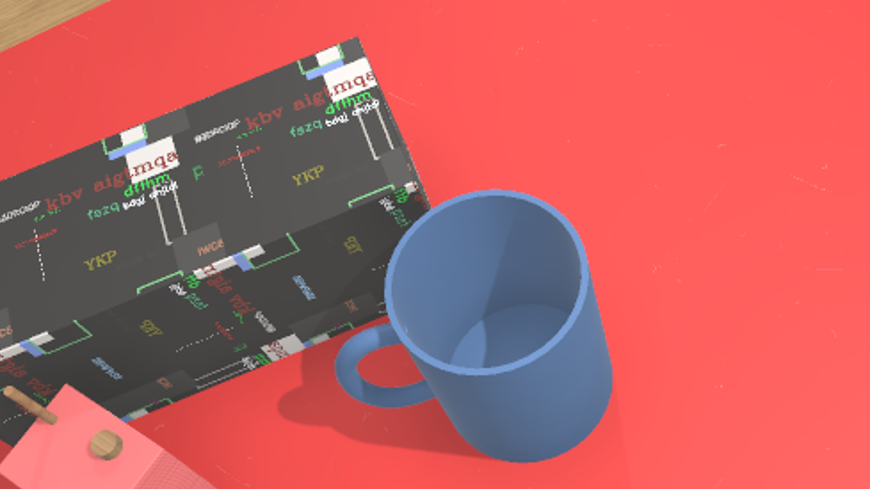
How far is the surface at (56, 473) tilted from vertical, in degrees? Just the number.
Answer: 90
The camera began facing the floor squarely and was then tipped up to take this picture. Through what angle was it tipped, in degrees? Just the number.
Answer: 31
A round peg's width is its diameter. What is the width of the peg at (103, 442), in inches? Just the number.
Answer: 0.5
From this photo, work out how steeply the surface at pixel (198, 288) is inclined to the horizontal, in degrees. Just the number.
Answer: 90
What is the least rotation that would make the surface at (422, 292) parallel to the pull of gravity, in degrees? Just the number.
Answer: 0
